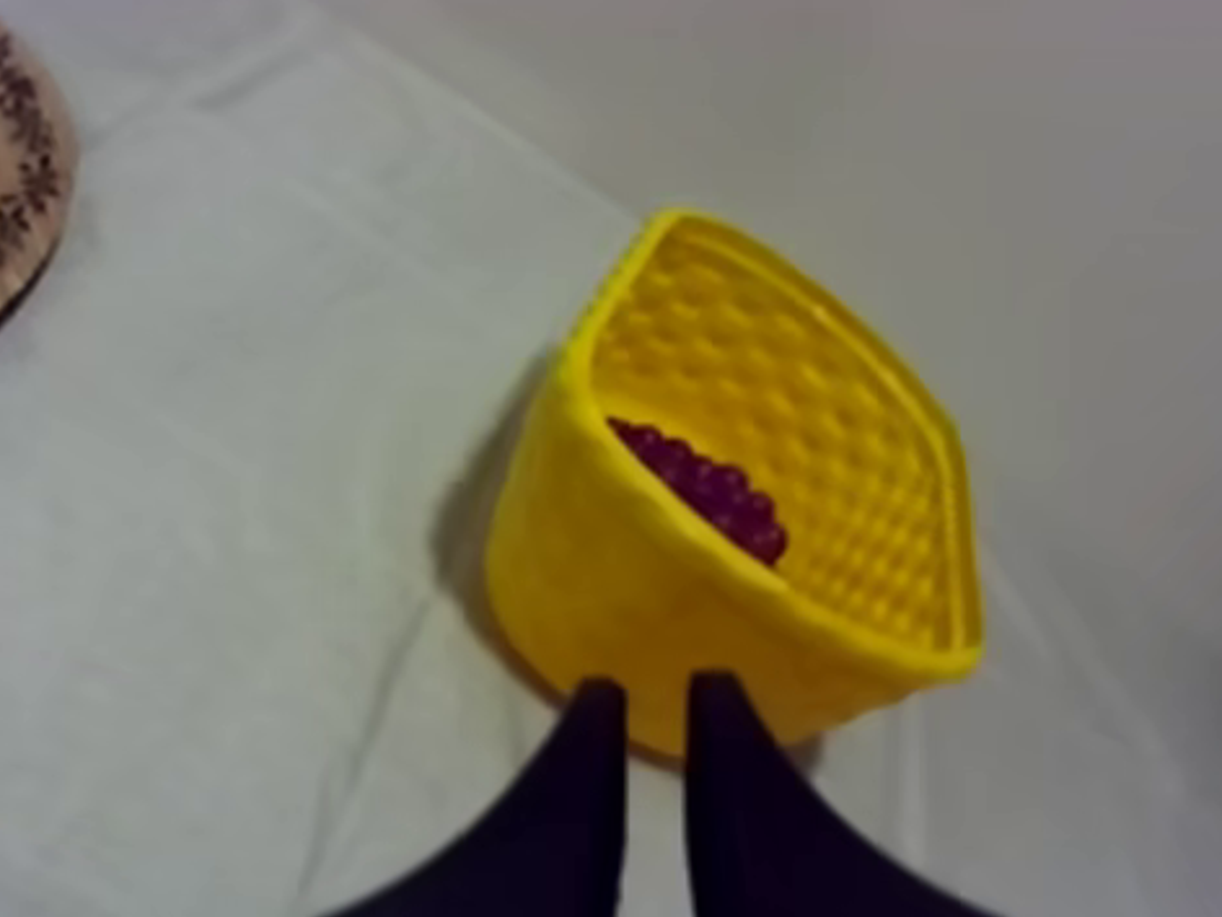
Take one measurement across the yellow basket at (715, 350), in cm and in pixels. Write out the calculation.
Actual size ≈ 16.7 cm
Edges: (542, 386), (959, 675)
Size in the image = √((959 − 542)² + (675 − 386)²) = 507 px
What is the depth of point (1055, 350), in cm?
68.2
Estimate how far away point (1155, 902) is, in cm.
49.7
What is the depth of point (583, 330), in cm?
32.4
